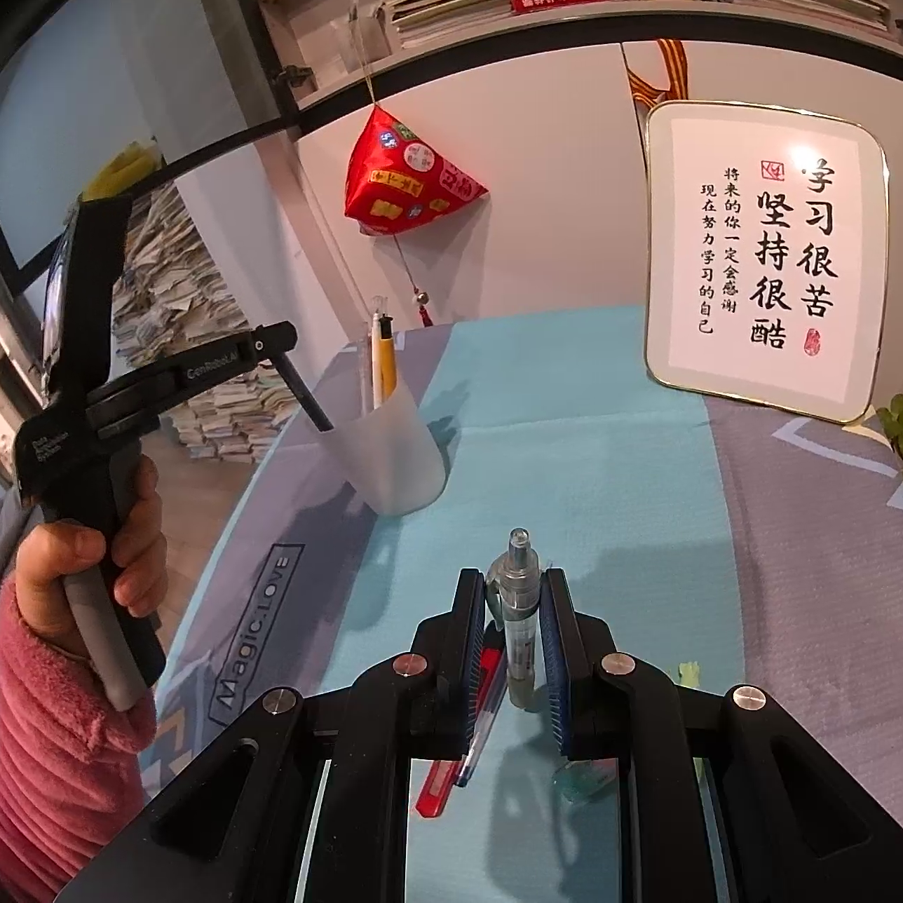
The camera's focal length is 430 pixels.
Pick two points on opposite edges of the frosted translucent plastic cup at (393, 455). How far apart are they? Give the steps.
Actual size ≈ 6.7 cm
Opposite edges: (350, 483), (430, 432)
Size in the image = √((430 − 350)² + (483 − 432)²) = 95 px
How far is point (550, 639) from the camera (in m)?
0.096
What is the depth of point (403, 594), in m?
0.272
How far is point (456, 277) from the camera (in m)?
0.666
